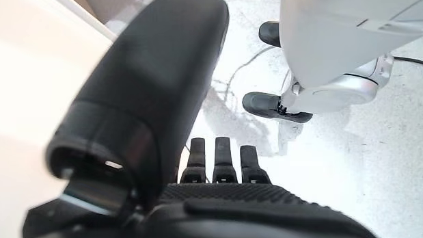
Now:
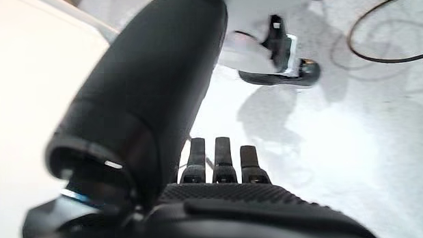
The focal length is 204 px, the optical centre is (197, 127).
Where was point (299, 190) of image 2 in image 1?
hidden
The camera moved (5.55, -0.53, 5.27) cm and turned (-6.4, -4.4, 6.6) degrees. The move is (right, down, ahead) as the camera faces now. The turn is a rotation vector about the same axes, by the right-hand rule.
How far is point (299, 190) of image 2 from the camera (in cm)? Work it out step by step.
Same point in image 1: hidden, so can't triangulate
Depth ≈ 47.4 cm
